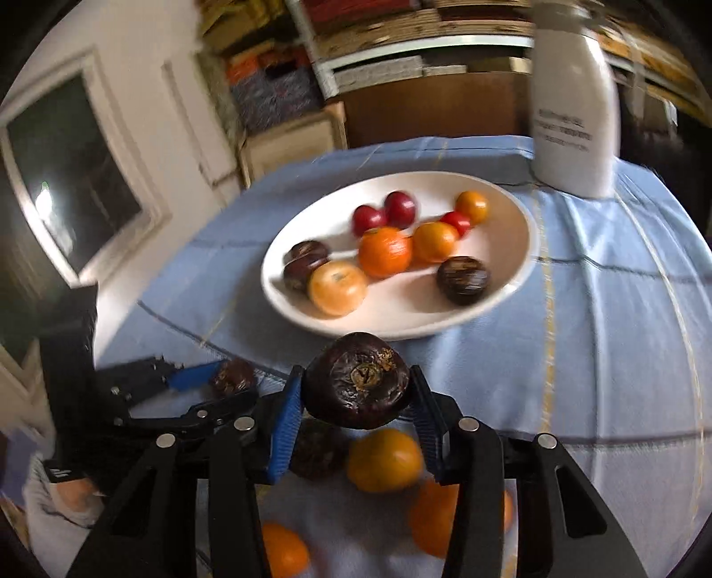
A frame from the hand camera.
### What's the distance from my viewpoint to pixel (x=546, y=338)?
163mm

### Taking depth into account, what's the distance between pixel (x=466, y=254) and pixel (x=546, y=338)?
108mm

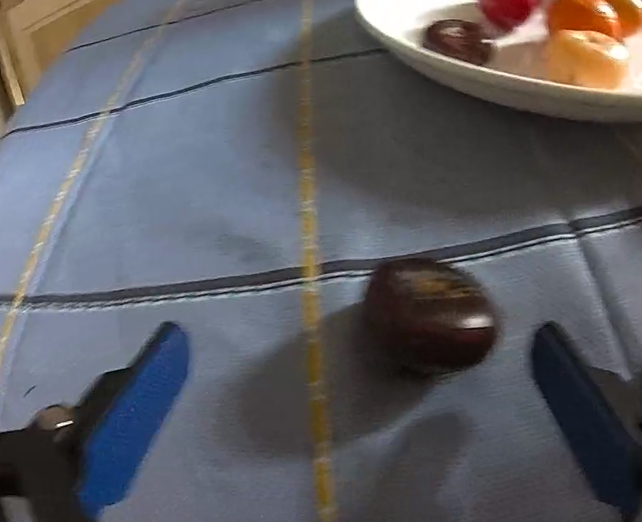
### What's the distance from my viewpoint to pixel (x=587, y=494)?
97mm

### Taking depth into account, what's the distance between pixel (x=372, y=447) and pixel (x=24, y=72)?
1408mm

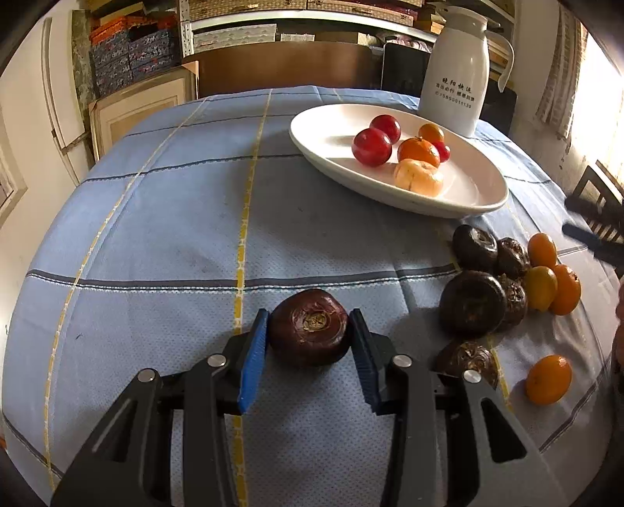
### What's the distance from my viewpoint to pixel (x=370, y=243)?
172mm

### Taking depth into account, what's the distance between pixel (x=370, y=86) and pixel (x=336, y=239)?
1182mm

